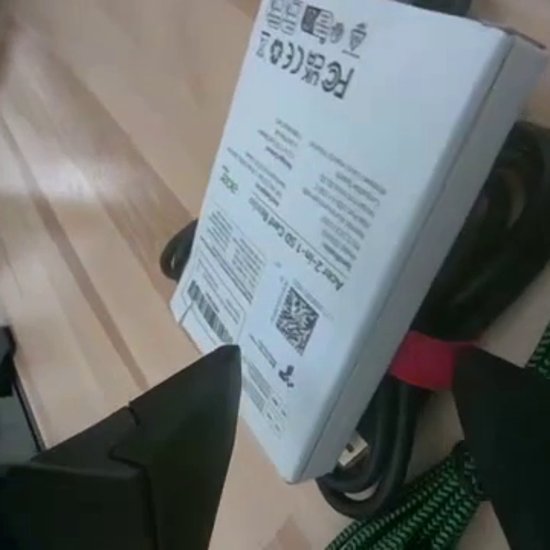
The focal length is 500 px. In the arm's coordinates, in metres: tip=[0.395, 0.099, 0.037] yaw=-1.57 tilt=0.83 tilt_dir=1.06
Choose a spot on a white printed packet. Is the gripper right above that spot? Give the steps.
White printed packet: at (344, 199)
Spot straight below the gripper: (360, 363)
Gap right in the picture ~ -0.002 m
Gap up in the picture ~ 0.037 m
Picture right, in the arm's axes = (cos(yaw), sin(yaw)) = (cos(-1.57), sin(-1.57)) = (0.001, -1.000)
Picture up, in the arm's axes = (-sin(yaw), cos(yaw)) = (1.000, 0.001)
Move = gap right * picture right + gap up * picture up = -0.002 * (0.001, -1.000) + 0.037 * (1.000, 0.001) = (0.037, 0.002) m
New position = tip + move = (0.395, 0.099) + (0.037, 0.002) = (0.432, 0.101) m
Distance to move = sqrt(0.037**2 + 0.002**2) = 0.037 m
Lined up (within 0.02 m)? 0.037 >= 0.02, so no
